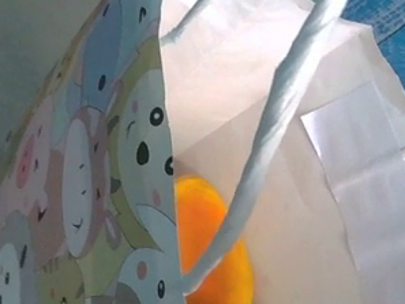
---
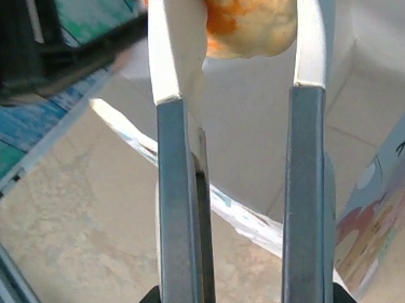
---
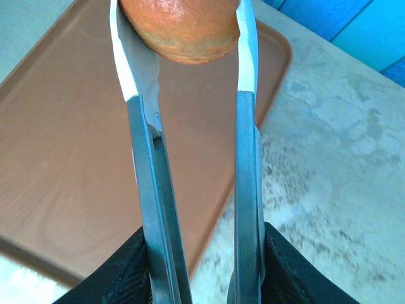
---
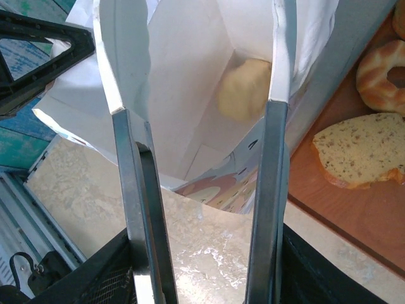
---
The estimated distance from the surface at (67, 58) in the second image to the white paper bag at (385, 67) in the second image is 32.8 cm.
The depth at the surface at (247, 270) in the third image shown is 7.6 cm.
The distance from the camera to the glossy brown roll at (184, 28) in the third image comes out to 10.9 cm.
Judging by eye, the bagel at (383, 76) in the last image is 31.9 cm from the camera.
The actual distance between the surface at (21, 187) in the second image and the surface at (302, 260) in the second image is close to 51.4 cm.
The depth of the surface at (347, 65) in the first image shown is 25.6 cm.
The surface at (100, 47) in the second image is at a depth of 18.0 cm.
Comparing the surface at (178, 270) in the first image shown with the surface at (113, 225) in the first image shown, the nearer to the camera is the surface at (178, 270) in the first image shown.
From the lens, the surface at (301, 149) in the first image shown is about 28.0 cm away.
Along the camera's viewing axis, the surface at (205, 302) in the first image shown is 26.7 cm out.
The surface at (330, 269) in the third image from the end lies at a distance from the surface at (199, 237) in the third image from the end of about 2.7 cm.
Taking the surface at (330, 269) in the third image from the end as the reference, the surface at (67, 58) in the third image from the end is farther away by 9.1 cm.
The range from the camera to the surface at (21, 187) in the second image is 53.4 cm.
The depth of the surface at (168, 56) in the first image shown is 24.6 cm.
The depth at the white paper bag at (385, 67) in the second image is 39.9 cm.
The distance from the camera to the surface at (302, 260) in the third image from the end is 7.9 cm.
